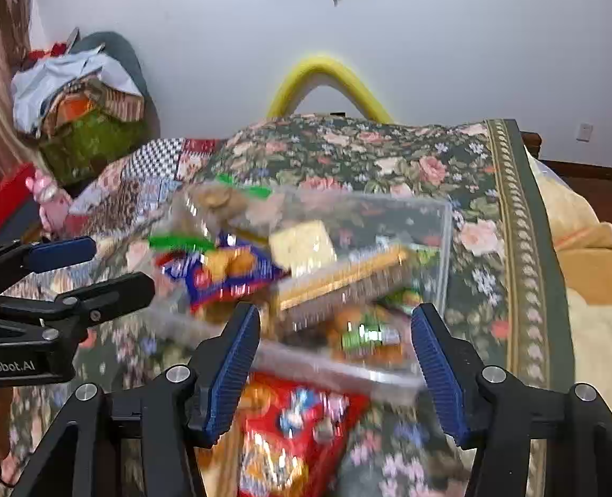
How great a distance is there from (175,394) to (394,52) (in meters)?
1.37

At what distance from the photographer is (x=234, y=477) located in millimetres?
167

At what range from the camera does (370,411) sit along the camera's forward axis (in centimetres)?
21.8

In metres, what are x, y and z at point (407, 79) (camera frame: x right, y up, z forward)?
(0.409, 0.691, 1.172)

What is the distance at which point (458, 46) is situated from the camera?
1.01m

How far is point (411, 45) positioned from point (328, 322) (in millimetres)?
1244

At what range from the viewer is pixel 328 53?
1168 millimetres

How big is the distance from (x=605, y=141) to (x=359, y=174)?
1.57 meters

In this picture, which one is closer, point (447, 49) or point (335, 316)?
point (335, 316)

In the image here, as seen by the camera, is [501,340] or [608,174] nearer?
[501,340]

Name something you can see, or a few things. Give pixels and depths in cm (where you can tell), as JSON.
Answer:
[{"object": "bed", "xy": [480, 176], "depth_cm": 40.6}, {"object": "clear snack bin", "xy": [395, 375]}]

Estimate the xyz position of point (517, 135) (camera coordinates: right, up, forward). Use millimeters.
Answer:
(351, 187, 443)

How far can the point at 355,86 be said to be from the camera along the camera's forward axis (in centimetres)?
122.9

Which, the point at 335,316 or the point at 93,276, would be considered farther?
the point at 93,276

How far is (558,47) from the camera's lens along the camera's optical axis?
85.2 centimetres

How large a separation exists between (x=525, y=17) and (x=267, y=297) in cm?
140.0

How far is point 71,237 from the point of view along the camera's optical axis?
79.8 cm

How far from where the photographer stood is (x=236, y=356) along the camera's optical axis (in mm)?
88
